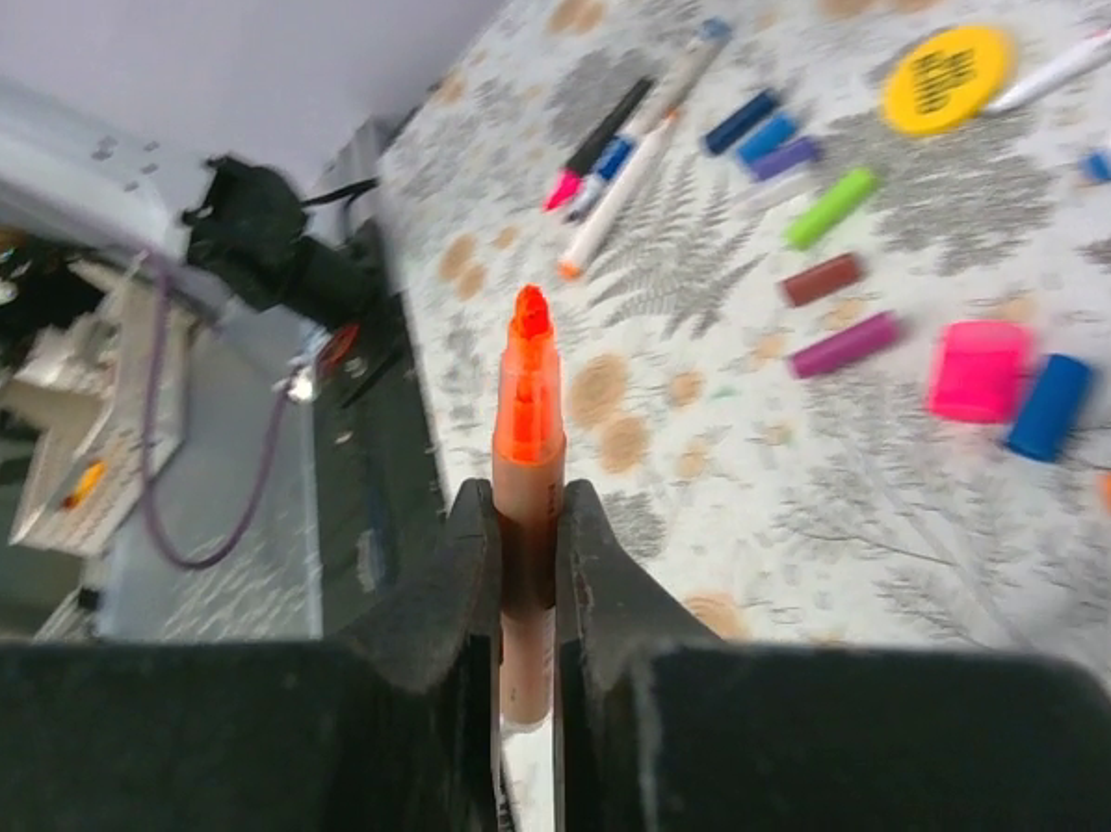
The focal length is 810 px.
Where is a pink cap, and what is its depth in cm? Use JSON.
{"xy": [983, 348], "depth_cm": 25.9}
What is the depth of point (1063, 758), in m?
0.031
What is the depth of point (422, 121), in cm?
74.9
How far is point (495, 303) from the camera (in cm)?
51.6
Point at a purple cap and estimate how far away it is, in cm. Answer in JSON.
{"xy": [864, 338], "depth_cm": 29.6}
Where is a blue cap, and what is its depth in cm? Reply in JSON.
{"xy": [1050, 413], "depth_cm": 23.6}
